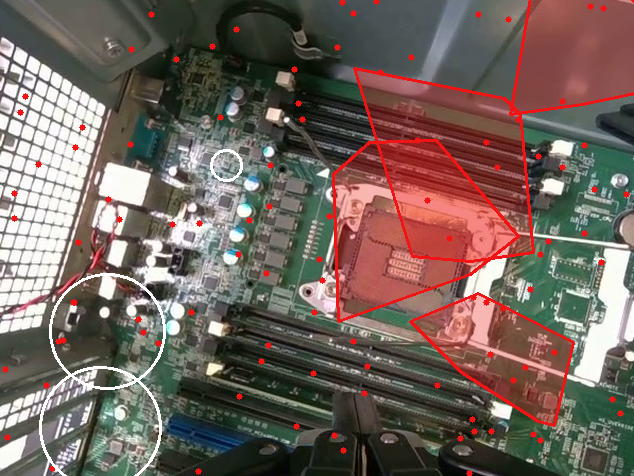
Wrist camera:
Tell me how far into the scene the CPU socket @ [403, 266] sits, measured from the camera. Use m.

About 0.227 m

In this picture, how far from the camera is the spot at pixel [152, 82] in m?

About 0.221 m

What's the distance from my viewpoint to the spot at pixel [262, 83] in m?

About 0.243 m

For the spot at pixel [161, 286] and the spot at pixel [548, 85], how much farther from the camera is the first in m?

About 0.045 m

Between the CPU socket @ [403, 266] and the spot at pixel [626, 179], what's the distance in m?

About 0.129 m

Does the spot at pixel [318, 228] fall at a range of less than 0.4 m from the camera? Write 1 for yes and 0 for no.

1

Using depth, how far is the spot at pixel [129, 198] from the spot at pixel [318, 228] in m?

About 0.099 m

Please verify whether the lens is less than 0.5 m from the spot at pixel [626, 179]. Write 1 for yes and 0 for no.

1

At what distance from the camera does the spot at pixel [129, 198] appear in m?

About 0.212 m

